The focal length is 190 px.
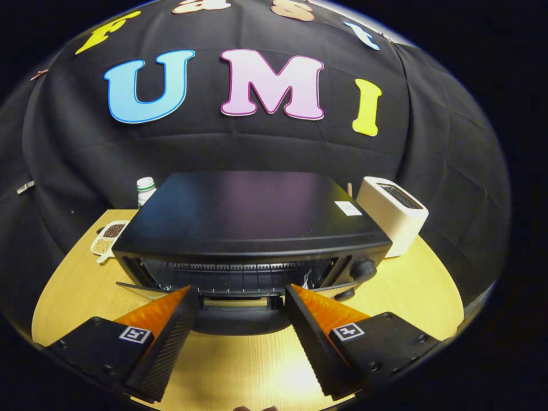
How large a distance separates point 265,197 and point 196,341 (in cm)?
28.0

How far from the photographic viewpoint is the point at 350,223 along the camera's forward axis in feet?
0.740

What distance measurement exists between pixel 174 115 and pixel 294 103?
0.376 m

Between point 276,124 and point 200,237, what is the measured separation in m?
0.511

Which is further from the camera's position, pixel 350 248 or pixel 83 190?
pixel 83 190

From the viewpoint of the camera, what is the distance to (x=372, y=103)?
579 mm

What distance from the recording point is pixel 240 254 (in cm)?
15.9

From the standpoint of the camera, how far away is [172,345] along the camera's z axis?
6.2 cm

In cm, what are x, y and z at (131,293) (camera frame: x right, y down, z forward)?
(-25.3, 18.5, 22.9)

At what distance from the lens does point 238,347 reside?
0.198 meters

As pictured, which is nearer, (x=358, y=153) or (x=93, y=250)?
(x=93, y=250)

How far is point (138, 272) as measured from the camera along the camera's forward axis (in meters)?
0.158

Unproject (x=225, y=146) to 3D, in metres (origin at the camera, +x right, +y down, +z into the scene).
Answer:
(-0.144, -0.213, 0.543)

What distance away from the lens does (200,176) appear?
1.026 ft

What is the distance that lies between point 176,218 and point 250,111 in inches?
18.49

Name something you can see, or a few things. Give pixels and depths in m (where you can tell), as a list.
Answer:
- black toaster oven (244,213): 0.218 m
- white two-slot toaster (394,216): 0.384 m
- wire rack (226,274)
- white bottle (145,190): 0.285 m
- wooden table (72,297)

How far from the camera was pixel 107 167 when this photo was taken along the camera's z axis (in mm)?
430

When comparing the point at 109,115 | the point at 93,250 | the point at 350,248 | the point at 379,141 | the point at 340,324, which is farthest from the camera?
the point at 379,141
